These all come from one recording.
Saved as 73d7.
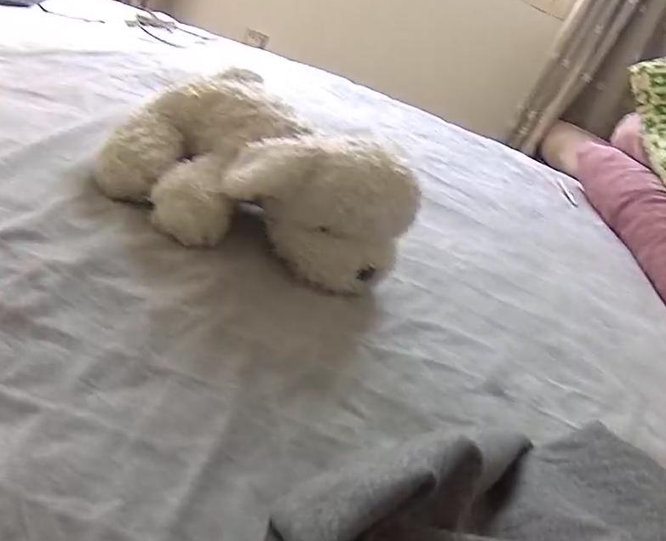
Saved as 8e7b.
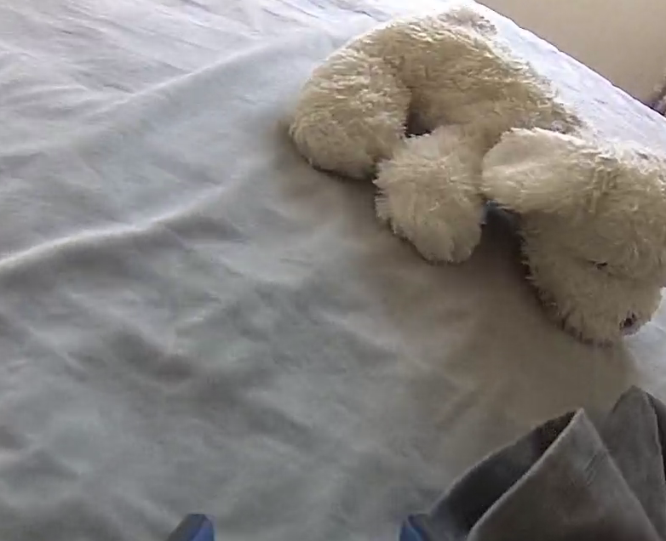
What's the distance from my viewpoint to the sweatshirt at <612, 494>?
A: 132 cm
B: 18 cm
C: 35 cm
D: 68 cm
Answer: B
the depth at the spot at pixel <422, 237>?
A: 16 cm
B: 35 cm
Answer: B
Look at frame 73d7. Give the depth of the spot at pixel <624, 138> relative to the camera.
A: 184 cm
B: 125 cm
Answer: B
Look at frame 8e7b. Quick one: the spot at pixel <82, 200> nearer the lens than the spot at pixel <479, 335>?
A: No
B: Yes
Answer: B
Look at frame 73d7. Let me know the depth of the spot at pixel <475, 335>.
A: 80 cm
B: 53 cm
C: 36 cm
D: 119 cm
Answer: B
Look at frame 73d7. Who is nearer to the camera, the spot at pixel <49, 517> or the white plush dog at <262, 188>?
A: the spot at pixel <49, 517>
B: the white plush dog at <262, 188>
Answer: A
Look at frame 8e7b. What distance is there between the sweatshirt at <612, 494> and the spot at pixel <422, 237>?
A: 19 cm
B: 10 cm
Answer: A
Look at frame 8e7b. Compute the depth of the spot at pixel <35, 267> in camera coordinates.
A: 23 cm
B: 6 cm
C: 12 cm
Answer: A
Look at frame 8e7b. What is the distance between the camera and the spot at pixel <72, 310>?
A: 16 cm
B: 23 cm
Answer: B
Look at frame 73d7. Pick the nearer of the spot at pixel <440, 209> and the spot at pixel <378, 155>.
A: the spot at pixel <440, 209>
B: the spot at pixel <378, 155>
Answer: B
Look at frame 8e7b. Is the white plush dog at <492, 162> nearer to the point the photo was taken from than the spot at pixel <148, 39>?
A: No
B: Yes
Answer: B
